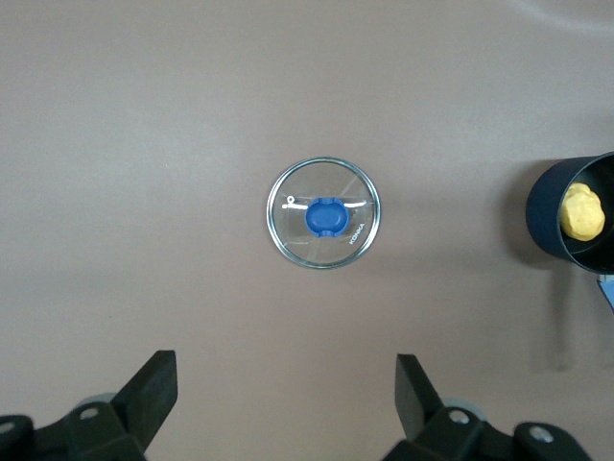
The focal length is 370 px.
> What's the spacing between the jaw tips and the lid (mm)? Leave out the unit.
366
